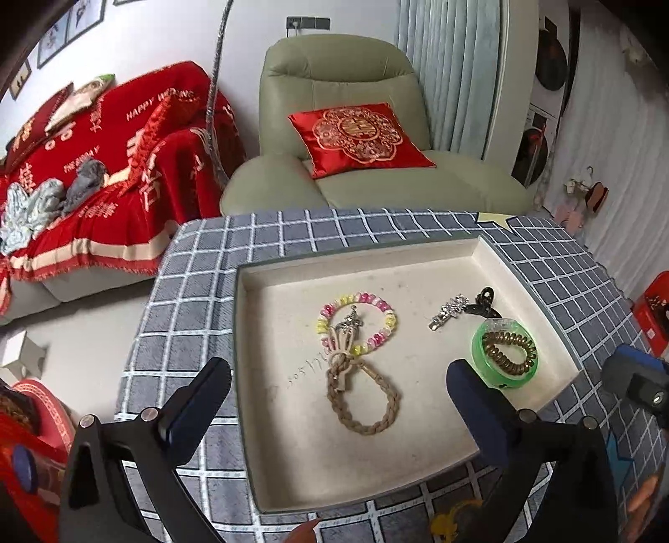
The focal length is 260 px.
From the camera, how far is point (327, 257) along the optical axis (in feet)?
0.832

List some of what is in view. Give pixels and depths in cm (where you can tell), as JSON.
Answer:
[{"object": "braided rope bracelet", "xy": [362, 401]}, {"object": "cream tray", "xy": [293, 460], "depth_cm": 14.6}, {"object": "silver hair clip", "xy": [450, 311], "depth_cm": 23.3}, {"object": "brown coil hair tie", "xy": [508, 353]}, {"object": "red box", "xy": [652, 309]}, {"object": "red cushion", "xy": [360, 138], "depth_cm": 74.4}]

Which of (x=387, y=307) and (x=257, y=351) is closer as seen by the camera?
(x=257, y=351)

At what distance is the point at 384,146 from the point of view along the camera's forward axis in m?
0.752

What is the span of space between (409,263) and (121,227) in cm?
87.6

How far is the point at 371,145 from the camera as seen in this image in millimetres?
743

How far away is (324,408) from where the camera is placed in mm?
174

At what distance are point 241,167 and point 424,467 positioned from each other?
2.557 feet

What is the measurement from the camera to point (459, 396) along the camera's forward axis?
0.295 ft

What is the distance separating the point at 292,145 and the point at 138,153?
1.980 ft

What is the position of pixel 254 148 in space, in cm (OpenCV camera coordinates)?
(-48.8, -80.7, 130.5)

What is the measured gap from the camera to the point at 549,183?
5.260ft

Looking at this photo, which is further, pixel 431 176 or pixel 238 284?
pixel 431 176

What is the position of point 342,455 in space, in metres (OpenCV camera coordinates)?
(0.003, 0.117, 0.150)

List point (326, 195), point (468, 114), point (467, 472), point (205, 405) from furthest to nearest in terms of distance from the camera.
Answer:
1. point (468, 114)
2. point (326, 195)
3. point (467, 472)
4. point (205, 405)

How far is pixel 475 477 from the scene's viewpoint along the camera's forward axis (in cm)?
13.2

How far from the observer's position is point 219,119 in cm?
94.1

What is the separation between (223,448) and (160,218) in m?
0.720
